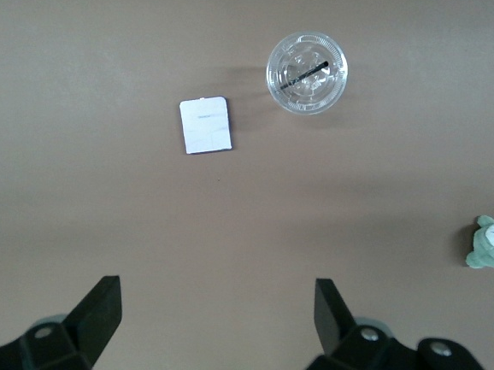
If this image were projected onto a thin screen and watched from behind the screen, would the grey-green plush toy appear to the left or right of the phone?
Left
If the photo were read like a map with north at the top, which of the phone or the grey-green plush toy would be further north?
The phone
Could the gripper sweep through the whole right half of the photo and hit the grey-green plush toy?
Yes
